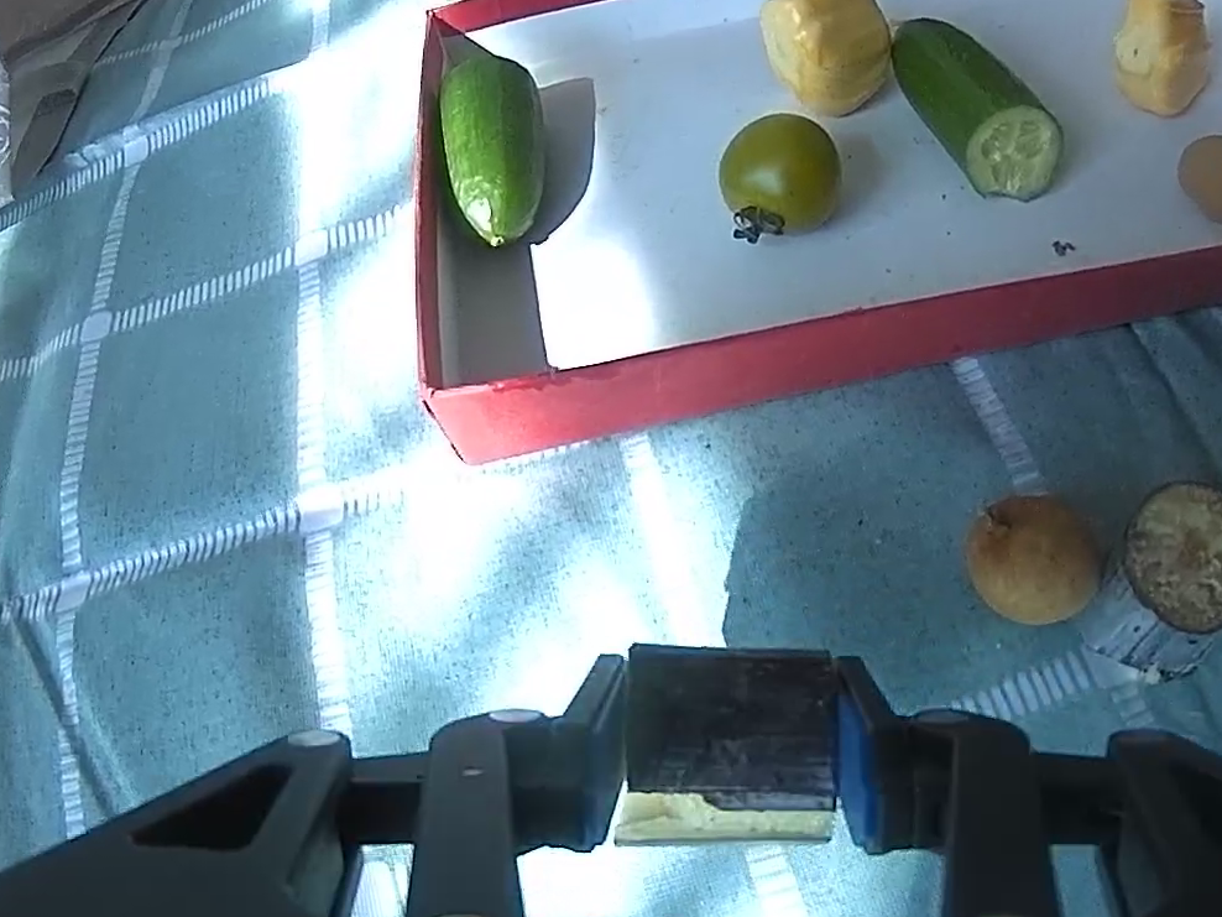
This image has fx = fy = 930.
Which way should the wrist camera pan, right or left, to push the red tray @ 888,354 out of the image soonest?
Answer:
Left.
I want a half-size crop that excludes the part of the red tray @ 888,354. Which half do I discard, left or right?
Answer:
Right.
